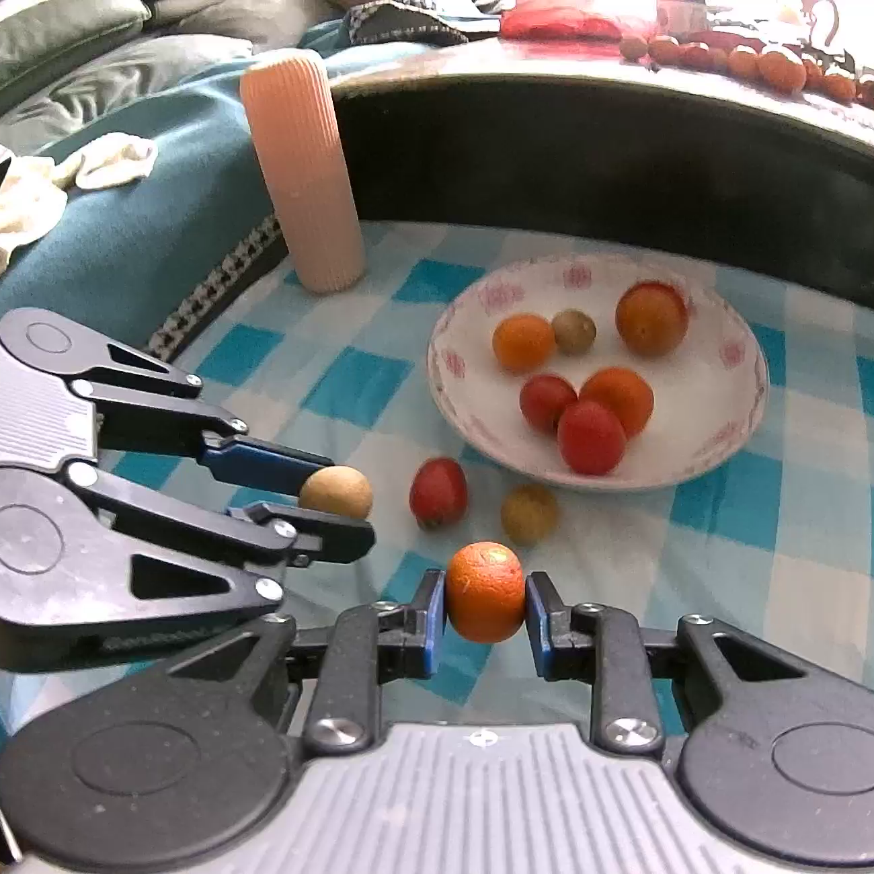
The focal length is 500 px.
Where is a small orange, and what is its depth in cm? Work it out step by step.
Position in the image: (485, 592)
Endpoints: (485, 541), (485, 643)
Size in the image = 643 - 541 = 102 px
Actual size ≈ 2.9 cm
Distance = focal length * actual size / size in the image = 500 * 2.9 / 102 = 14.2 cm
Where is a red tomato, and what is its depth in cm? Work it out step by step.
Position in the image: (437, 492)
Endpoints: (431, 458), (444, 527)
Size in the image = sqrt((444 - 431)^2 + (527 - 458)^2) = 70 px
Actual size ≈ 3.2 cm
Distance = focal length * actual size / size in the image = 500 * 3.2 / 70 = 22.9 cm
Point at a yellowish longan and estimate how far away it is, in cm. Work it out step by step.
Position in the image: (530, 514)
Endpoints: (520, 485), (539, 542)
Size in the image = sqrt((539 - 520)^2 + (542 - 485)^2) = 60 px
Actual size ≈ 2.6 cm
Distance = focal length * actual size / size in the image = 500 * 2.6 / 60 = 21.7 cm
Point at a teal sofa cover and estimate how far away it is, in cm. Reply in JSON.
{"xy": [130, 222], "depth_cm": 25.5}
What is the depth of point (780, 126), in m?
0.21
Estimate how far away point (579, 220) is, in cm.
34.7
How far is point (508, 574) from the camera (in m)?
0.14
